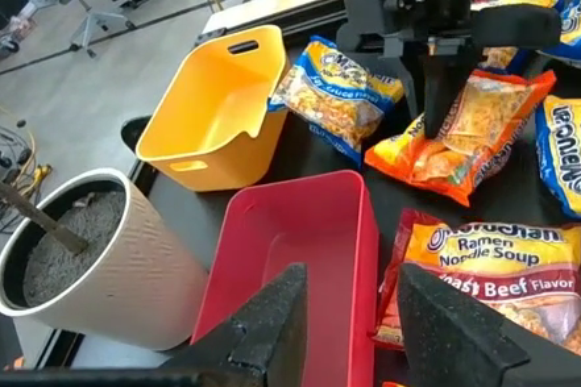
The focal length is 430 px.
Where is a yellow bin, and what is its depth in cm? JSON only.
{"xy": [236, 82], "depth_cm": 59.1}
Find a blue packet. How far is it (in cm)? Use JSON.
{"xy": [341, 96], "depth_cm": 43.6}
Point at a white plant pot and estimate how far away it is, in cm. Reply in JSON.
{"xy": [131, 302], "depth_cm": 32.7}
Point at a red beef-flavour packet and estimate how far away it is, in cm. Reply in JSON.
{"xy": [509, 262], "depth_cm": 27.8}
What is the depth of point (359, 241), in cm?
30.4
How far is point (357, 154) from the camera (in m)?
0.42
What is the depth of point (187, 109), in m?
0.55
